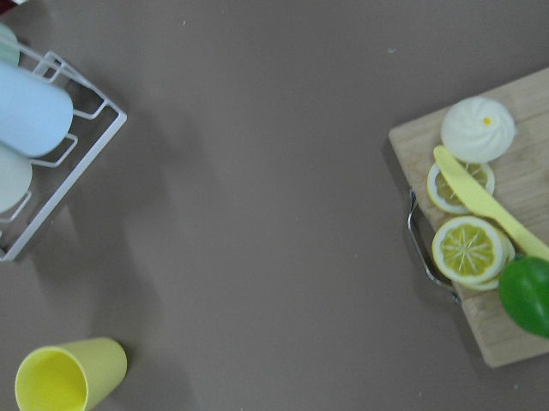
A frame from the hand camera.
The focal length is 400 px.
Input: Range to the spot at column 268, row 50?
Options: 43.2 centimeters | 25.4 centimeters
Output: 43.2 centimeters
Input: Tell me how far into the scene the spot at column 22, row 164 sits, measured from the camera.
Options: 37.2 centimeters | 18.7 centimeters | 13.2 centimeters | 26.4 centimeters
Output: 37.2 centimeters
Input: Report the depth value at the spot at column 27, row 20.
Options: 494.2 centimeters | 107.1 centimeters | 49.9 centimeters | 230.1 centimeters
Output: 49.9 centimeters
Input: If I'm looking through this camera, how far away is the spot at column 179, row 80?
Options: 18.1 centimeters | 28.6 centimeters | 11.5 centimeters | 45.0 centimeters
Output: 45.0 centimeters
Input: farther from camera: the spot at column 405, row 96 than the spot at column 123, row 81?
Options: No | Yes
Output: No
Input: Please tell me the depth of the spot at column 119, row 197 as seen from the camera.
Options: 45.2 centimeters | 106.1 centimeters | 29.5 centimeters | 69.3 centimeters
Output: 45.2 centimeters
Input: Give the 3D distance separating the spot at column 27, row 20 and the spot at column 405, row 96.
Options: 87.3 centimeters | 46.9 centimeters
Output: 46.9 centimeters
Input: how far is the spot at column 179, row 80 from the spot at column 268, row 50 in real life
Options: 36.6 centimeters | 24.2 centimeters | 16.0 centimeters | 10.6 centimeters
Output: 10.6 centimeters
